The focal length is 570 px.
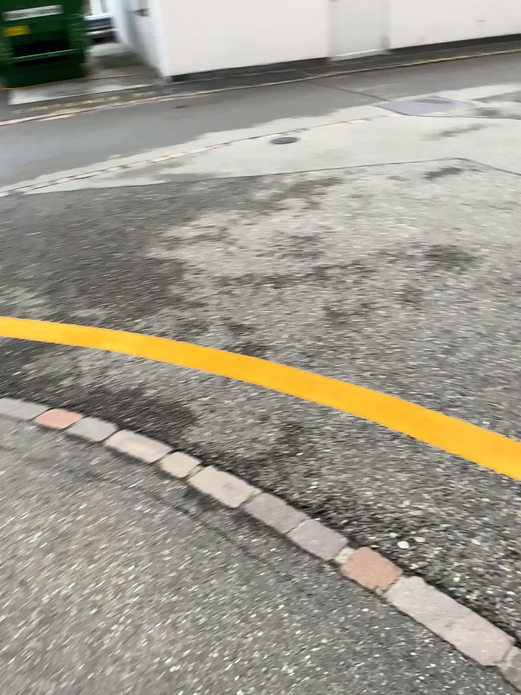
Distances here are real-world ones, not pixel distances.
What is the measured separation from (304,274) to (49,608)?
6.75 feet

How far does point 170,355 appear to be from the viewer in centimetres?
246

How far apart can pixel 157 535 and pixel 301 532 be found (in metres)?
0.40

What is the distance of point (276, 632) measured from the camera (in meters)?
1.32

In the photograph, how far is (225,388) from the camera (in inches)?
88.0

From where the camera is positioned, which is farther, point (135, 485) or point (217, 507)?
point (135, 485)

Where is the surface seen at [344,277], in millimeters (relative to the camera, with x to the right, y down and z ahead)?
(441, -326, 2967)

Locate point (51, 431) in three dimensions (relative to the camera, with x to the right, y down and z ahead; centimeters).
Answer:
(-75, 33, 206)

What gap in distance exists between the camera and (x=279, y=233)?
11.8 feet

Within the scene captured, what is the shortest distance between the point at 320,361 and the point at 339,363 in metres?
0.08

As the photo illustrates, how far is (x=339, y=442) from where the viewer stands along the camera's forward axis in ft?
6.22

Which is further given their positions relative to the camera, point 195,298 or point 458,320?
point 195,298

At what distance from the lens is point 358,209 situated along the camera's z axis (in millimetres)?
3840

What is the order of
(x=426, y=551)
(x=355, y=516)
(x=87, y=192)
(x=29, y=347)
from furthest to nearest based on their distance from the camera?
(x=87, y=192), (x=29, y=347), (x=355, y=516), (x=426, y=551)

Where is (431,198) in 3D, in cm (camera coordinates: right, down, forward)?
(117, -96, 390)

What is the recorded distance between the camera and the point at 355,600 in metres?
1.37

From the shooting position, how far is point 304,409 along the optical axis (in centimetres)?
207

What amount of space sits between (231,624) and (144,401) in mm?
1025

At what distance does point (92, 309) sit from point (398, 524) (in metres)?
1.96

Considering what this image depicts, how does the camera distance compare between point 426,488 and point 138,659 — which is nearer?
point 138,659

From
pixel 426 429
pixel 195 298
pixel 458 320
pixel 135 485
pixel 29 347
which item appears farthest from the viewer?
pixel 195 298

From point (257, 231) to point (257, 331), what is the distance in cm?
129

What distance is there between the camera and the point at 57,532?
65.0 inches
